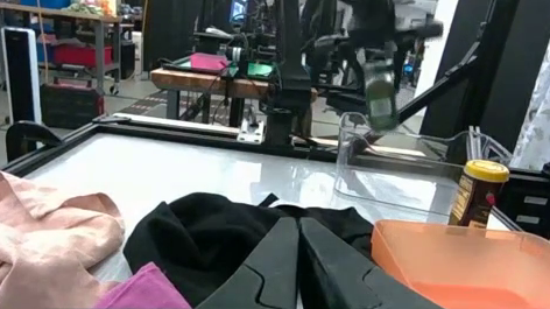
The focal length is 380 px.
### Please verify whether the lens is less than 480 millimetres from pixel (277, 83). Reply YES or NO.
NO

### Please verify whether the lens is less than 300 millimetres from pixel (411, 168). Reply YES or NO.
NO

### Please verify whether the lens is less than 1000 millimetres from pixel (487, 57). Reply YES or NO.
YES

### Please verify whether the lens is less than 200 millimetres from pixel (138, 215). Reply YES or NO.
NO

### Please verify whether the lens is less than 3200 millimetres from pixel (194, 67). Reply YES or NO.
YES

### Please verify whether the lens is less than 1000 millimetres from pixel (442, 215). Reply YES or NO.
YES

